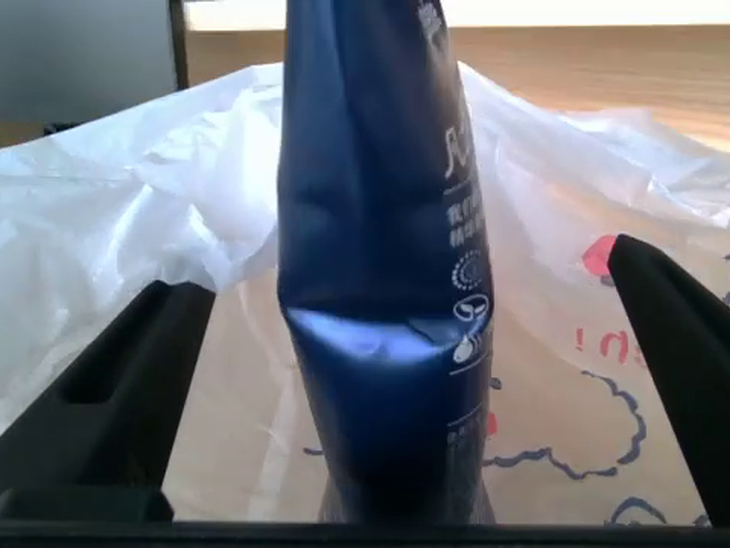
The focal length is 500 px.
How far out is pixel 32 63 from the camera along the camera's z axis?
0.382 meters

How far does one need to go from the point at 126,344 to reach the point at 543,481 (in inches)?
6.27

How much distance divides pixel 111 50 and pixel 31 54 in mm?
73

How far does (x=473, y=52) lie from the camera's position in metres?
0.363

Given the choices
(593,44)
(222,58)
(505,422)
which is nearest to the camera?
(505,422)

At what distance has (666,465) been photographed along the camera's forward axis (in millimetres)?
177

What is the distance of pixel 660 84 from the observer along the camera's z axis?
31.5cm

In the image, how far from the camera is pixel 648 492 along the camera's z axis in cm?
17.3

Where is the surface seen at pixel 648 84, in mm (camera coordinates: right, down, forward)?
(186, -124, 319)

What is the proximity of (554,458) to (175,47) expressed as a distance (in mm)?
346

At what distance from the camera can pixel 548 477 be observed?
0.608ft

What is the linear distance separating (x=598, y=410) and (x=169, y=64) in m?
0.341

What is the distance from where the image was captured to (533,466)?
189 millimetres

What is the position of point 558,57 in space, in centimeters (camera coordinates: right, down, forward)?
(13.4, -15.0, 33.8)

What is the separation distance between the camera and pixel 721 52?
0.959 ft

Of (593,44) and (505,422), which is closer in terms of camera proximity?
(505,422)

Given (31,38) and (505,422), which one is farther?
(31,38)

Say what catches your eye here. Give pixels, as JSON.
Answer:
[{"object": "dark blue pouch", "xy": [377, 229]}, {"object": "bag", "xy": [66, 229]}]
